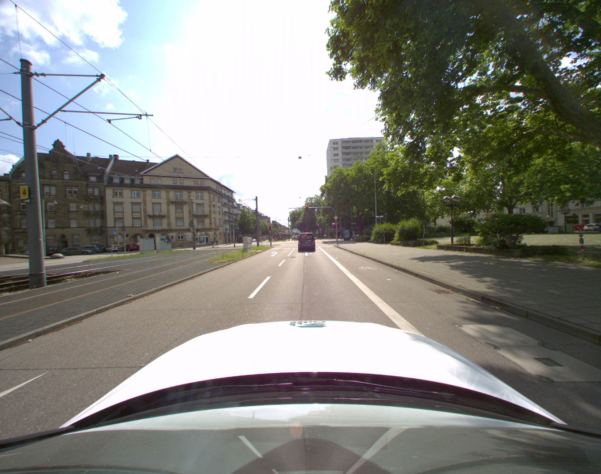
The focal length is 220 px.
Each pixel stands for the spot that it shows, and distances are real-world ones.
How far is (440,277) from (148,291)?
8.72 meters

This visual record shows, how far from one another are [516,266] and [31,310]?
44.8 feet

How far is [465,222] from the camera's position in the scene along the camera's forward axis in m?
36.6

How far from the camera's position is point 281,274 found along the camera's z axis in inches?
360

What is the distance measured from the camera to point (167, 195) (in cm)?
5799

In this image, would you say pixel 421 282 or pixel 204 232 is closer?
pixel 421 282

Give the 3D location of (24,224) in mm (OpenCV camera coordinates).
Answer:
(-58066, -2245, 46614)

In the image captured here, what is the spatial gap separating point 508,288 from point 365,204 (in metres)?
44.3

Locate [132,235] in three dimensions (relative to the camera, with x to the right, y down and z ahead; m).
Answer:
(-41.93, -0.09, 54.76)

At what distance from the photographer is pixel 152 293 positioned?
20.3 feet

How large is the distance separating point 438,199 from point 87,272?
222ft

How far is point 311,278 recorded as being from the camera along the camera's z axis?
818cm

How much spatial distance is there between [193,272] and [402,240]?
18.4 meters

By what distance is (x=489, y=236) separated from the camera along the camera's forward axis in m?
11.7

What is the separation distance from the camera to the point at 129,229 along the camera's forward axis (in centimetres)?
5455

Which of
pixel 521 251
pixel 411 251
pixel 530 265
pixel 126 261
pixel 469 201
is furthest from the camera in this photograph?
pixel 469 201

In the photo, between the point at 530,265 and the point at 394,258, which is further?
the point at 394,258

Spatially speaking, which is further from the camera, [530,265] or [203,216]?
[203,216]

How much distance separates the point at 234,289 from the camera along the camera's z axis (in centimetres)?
659

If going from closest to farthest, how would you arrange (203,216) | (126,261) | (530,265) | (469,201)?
(530,265), (126,261), (469,201), (203,216)

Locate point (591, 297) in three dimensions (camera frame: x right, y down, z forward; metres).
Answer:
(5.68, 1.21, 4.45)

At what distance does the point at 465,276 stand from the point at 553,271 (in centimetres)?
236

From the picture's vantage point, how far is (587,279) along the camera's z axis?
5.64 metres
